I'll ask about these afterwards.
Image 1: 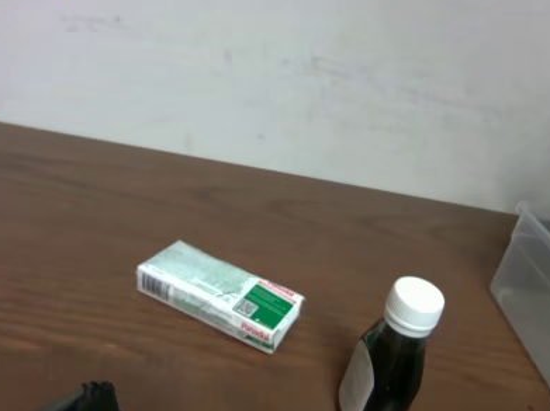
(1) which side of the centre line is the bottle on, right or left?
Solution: right
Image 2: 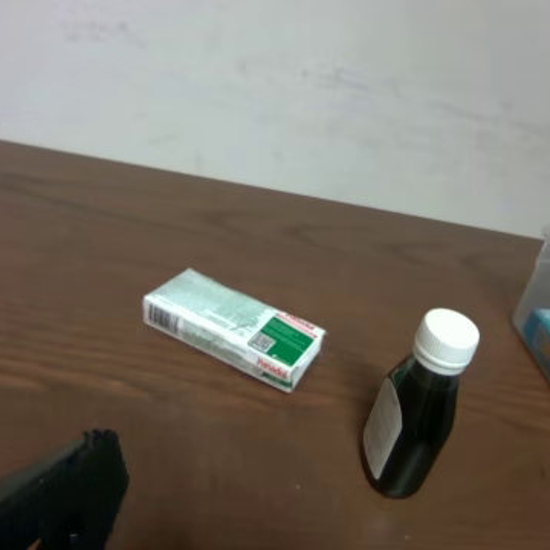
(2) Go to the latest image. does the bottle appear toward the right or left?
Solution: right
